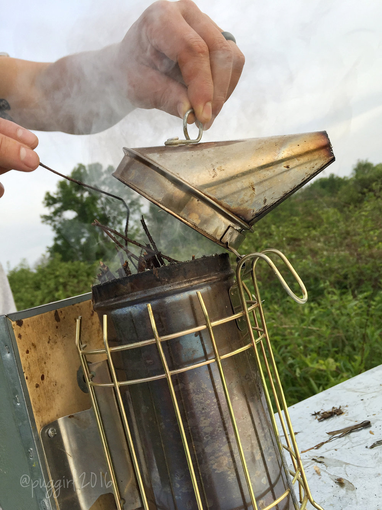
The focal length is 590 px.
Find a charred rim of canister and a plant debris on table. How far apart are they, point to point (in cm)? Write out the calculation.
Charred rim of canister: pixel (162, 280), depth ≈ 41.3 cm
Plant debris on table: pixel (327, 413), depth ≈ 62.4 cm
Gap across the image ≈ 22.1 cm
Depth gap = 62.4 - 41.3 = 21.1 cm
Straight-line distance = sqrt(gap across the image^2 + depth gap^2) = sqrt(22.1^2 + 21.1^2) = 30.6 cm
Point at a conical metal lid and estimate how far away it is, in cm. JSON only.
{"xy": [224, 180], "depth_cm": 42.1}
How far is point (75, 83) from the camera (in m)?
0.596
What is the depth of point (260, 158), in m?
0.424
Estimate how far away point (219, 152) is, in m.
0.429
